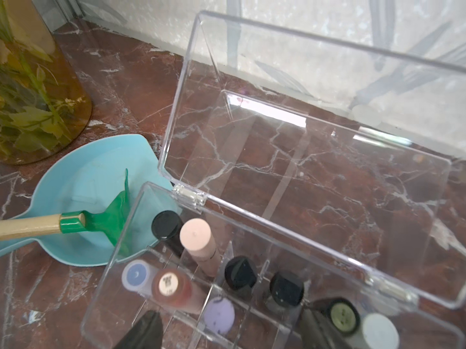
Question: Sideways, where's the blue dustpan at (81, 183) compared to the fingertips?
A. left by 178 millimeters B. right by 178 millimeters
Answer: A.

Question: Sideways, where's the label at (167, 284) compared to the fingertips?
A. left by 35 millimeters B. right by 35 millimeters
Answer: A.

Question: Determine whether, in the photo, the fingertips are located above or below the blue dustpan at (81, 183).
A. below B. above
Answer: A.

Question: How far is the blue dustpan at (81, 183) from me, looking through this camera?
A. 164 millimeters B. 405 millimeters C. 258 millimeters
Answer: C.

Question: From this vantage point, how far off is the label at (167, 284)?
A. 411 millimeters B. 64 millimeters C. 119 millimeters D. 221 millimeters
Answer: C.

